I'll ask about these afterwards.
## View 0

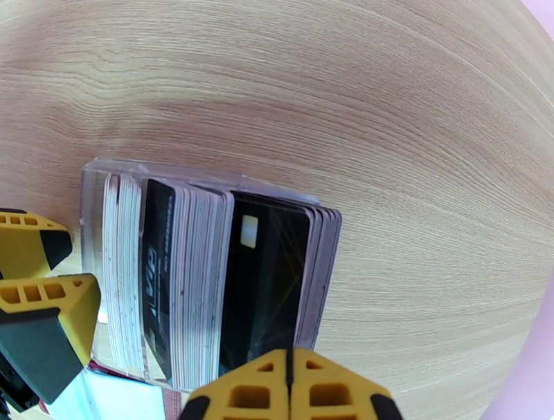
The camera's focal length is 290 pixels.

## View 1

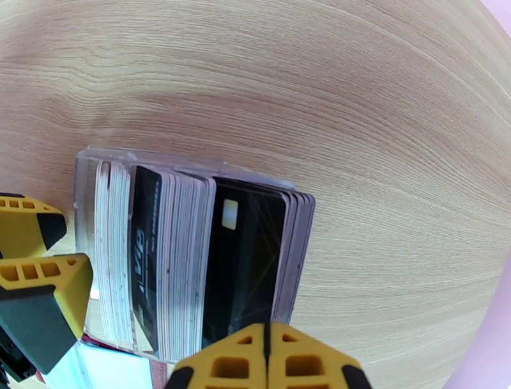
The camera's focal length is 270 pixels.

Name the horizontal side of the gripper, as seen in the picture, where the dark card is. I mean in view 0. left
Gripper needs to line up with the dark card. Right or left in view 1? left
